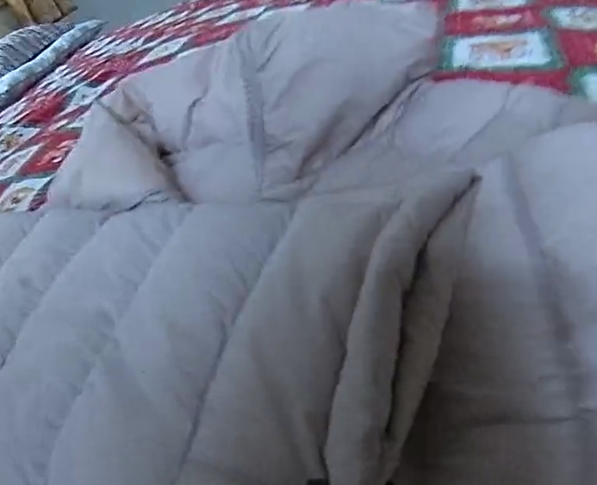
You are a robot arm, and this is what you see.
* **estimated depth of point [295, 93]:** 10 inches
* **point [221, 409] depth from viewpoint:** 5 inches
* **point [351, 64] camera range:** 10 inches
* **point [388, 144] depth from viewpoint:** 11 inches
